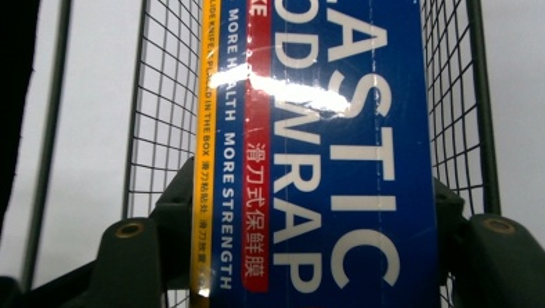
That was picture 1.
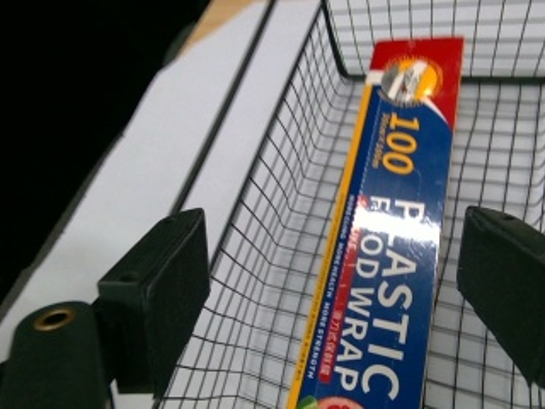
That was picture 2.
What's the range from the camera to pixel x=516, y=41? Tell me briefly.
The range from the camera to pixel x=516, y=41 is 253 mm.
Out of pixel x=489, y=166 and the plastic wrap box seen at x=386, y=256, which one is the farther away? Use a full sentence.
Looking at pixel x=489, y=166 and the plastic wrap box seen at x=386, y=256, the one further back is pixel x=489, y=166.
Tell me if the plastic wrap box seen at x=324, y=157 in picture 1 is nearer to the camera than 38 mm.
no
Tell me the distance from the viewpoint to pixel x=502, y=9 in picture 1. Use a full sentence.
The estimated depth of pixel x=502, y=9 in picture 1 from the camera is 166 mm.
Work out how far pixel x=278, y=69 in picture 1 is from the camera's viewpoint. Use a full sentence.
The distance from the camera to pixel x=278, y=69 in picture 1 is 63 mm.
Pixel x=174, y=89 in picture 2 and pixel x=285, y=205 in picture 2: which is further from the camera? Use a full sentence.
Of pixel x=174, y=89 in picture 2 and pixel x=285, y=205 in picture 2, the one farther from the camera is pixel x=174, y=89 in picture 2.
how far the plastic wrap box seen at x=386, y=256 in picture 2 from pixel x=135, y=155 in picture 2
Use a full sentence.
The estimated distance from pixel x=135, y=155 in picture 2 to the plastic wrap box seen at x=386, y=256 in picture 2 is 260 mm.
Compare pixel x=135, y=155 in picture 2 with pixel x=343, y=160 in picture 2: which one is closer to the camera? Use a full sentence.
The nearer to the camera, of pixel x=135, y=155 in picture 2 and pixel x=343, y=160 in picture 2, is pixel x=343, y=160 in picture 2.
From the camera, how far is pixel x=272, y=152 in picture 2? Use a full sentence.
The camera sees pixel x=272, y=152 in picture 2 at a depth of 288 mm.
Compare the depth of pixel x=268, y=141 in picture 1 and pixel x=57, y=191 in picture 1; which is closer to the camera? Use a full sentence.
Of pixel x=268, y=141 in picture 1 and pixel x=57, y=191 in picture 1, nearest the camera position is pixel x=268, y=141 in picture 1.
